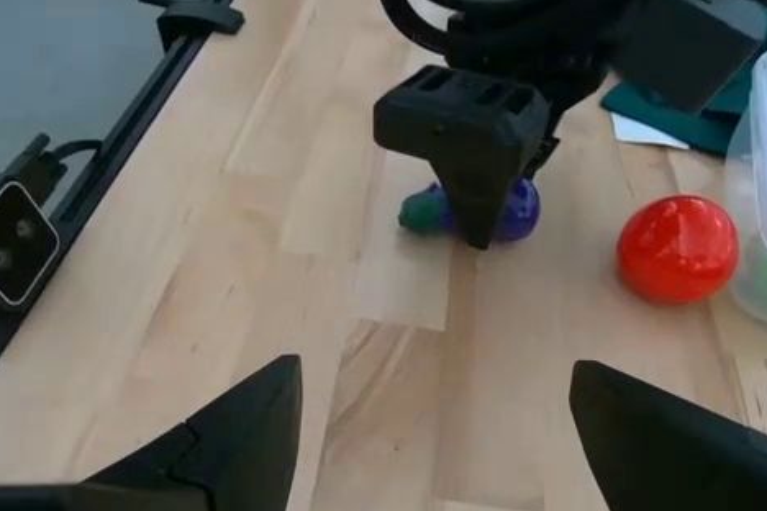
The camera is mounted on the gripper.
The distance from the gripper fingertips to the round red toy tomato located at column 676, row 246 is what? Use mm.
roughly 196 mm
